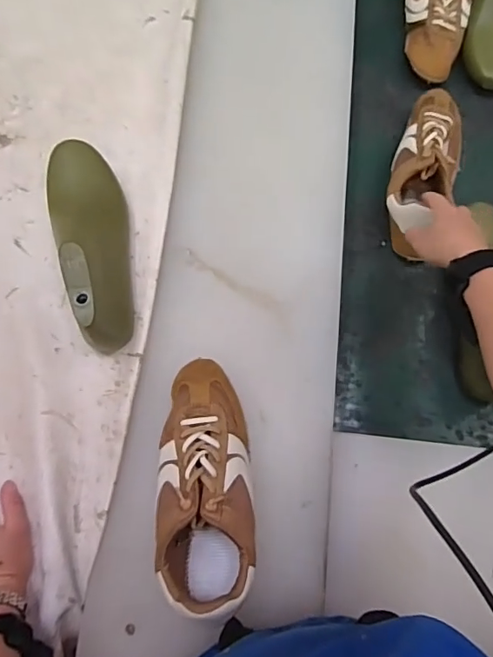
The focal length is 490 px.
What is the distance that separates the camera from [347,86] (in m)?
0.694

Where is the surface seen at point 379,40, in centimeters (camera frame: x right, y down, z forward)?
(21.8, -47.1, 79.2)

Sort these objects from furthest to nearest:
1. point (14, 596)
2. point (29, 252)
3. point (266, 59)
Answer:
point (266, 59)
point (29, 252)
point (14, 596)

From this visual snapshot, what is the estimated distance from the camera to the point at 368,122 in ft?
2.425

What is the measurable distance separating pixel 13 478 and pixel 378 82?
755 mm

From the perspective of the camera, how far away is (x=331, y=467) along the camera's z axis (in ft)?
1.821

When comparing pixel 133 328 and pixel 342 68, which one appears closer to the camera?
pixel 133 328

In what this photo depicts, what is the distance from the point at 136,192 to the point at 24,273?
6.65 inches

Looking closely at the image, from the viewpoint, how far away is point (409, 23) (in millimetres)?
769

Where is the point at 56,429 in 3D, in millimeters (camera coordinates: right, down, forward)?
(-206, 110, 550)

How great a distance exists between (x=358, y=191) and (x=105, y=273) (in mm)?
372

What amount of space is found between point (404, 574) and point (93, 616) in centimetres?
31.9

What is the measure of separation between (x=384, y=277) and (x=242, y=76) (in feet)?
1.131

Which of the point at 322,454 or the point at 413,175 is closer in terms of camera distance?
the point at 322,454

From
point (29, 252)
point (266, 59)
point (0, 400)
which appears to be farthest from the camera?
point (266, 59)

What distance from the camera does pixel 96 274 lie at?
527 mm

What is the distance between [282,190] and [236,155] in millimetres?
79

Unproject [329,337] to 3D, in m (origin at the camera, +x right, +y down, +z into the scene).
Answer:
(0.102, 0.011, 0.596)

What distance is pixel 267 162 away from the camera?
2.175 ft

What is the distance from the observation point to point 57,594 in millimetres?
493

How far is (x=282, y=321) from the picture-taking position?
604 millimetres

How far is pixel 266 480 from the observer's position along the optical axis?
0.546 m

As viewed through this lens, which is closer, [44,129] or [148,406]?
[148,406]
